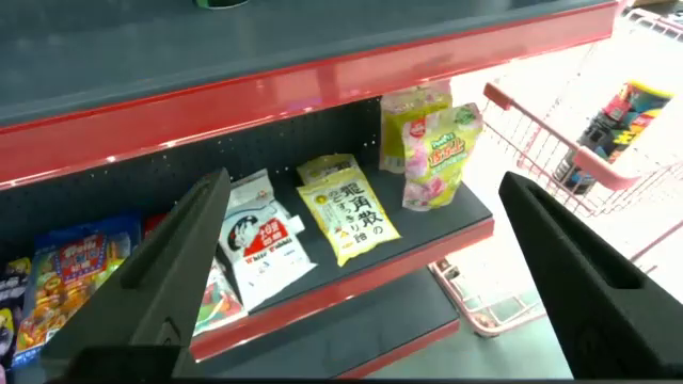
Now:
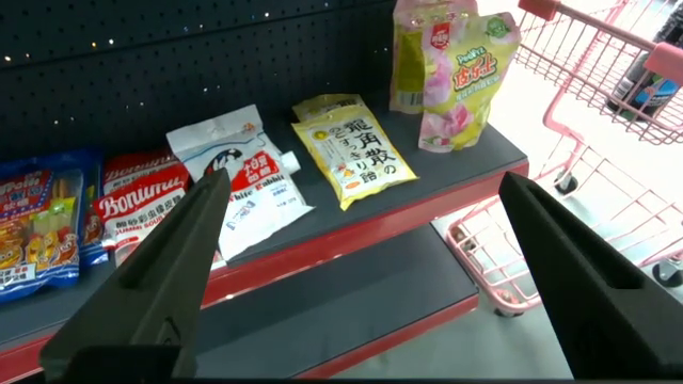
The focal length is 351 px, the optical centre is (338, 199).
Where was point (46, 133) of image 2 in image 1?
[97, 203]
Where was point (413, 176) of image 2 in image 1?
[397, 235]
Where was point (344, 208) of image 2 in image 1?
[340, 265]
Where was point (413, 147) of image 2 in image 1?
[398, 207]
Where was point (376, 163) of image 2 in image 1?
[366, 225]
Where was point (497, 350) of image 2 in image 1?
[476, 367]
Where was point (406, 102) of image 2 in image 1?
[393, 164]
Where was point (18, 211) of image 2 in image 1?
[83, 272]
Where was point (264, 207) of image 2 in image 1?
[276, 266]
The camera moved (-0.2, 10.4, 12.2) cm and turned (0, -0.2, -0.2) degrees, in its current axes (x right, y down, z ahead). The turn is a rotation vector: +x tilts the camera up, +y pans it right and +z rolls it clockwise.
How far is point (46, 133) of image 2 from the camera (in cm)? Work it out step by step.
Match in image 1: (97, 203)
Lens distortion: small
Corrected for the turn = (97, 203) rotated by (0, 0.2, 0.2) degrees = (99, 202)
Disparity in y = 202 − 133 = 69 px
Pixels from centre = 202 − 199 = 3 px
Depth = (focal length × move down − pixels from centre × move ahead) ÷ disparity = (351 × 10.4 − 3 × 12.2) ÷ 69 = (3650.4 − 36.6) ÷ 69 = 3613.8 ÷ 69 = 52.4 cm
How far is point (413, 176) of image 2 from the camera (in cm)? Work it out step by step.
Match in image 1: (397, 235)
Lens distortion: small
Corrected for the turn = (397, 235) rotated by (0, 0.2, 0.2) degrees = (398, 235)
Disparity in y = 235 − 176 = 59 px
Pixels from centre = 235 − 199 = 36 px
Depth = (focal length × move down − pixels from centre × move ahead) ÷ disparity = (351 × 10.4 − 36 × 12.2) ÷ 59 = (3650.4 − 439.2) ÷ 59 = 3211.2 ÷ 59 = 54.4 cm
